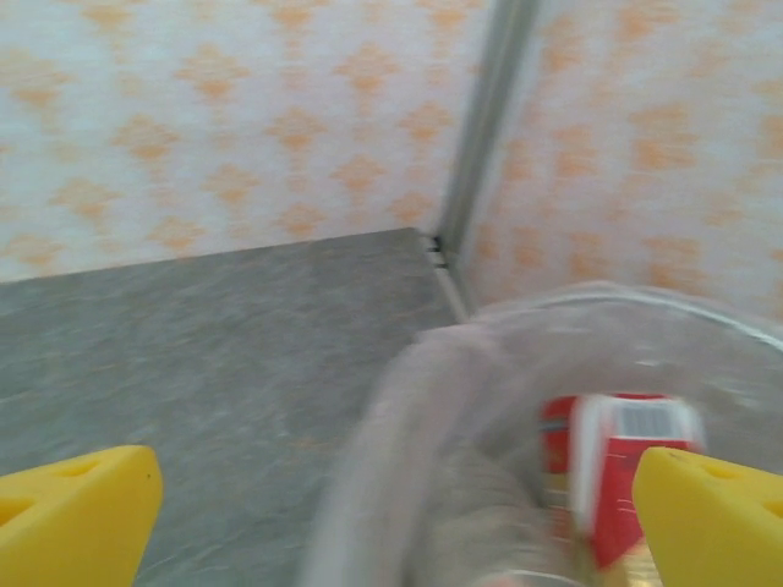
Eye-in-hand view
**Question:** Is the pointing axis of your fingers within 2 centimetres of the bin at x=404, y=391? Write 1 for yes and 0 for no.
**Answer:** 0

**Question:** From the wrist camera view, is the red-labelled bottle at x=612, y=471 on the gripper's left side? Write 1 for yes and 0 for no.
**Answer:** 0

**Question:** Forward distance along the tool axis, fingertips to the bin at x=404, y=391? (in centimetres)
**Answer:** 8.2

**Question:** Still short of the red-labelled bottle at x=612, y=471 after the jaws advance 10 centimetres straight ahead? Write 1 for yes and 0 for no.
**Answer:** 0

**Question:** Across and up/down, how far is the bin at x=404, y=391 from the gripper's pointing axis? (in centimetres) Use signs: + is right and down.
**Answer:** 0.3, 4.5

